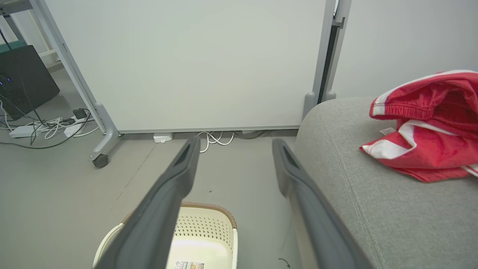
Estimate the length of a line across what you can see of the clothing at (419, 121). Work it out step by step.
Physical size ≈ 13.3 cm
Edges: (419, 78), (419, 179)
Apparent size = 179 − 78 = 101 px
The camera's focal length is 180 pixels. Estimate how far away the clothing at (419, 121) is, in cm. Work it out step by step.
Distance from the camera = focal length × physical size / apparent size = 180 × 13.3 / 101 = 23.7 cm
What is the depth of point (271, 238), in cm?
53.2
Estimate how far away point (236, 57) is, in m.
0.673
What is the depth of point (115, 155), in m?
0.897
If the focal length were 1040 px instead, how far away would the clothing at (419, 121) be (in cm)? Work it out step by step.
Distance from the camera = focal length × physical size / apparent size = 1040 × 13.3 / 101 = 137.0 cm
